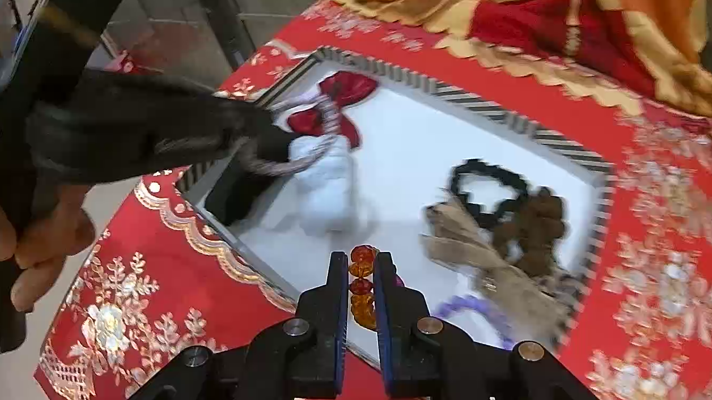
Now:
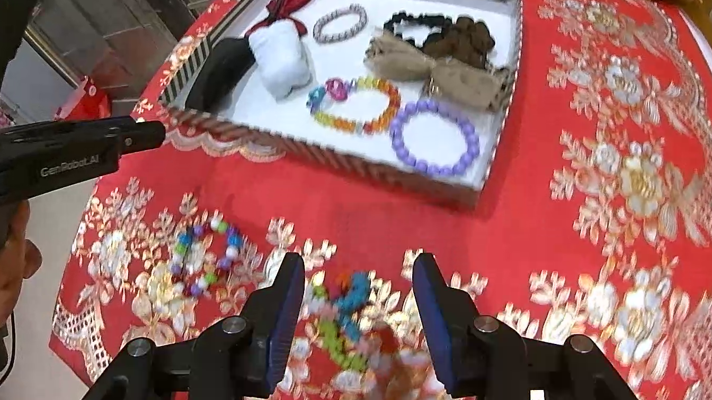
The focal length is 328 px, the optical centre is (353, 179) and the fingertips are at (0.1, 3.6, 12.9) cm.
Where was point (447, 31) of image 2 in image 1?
[521, 207]
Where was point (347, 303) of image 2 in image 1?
out of view
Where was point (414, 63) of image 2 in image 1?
[477, 256]
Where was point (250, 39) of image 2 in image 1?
[293, 144]
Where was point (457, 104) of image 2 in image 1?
[508, 311]
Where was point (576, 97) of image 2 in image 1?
[624, 307]
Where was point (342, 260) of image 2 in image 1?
out of view
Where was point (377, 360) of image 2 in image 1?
out of view
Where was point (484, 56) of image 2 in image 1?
[553, 249]
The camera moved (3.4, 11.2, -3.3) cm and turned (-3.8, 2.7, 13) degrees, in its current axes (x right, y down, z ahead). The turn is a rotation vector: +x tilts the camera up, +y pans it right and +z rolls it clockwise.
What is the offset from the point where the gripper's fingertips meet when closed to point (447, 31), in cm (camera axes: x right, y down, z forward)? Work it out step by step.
Match in image 1: (521, 207)
Lens distortion: too large to triangulate
Depth ≈ 26.6 cm
Right of the camera ≈ 8.6 cm
Down from the camera ≈ -13.4 cm
From the fingertips = (right, down, depth) − fingertips = (8.6, -13.4, 26.6) − (0.1, 3.6, 12.9) = (8.5, -17.0, 13.7) cm
Is that point where the fingertips would close? no
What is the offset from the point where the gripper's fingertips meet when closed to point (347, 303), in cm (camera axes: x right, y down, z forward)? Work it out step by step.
Match in image 1: out of view, so can't triangulate
Depth ≈ 19.7 cm
Right of the camera ≈ -0.4 cm
Down from the camera ≈ 7.9 cm
From the fingertips = (right, down, depth) − fingertips = (-0.4, 7.9, 19.7) − (0.1, 3.6, 12.9) = (-0.5, 4.3, 6.8) cm
Is that point where the fingertips would close? no
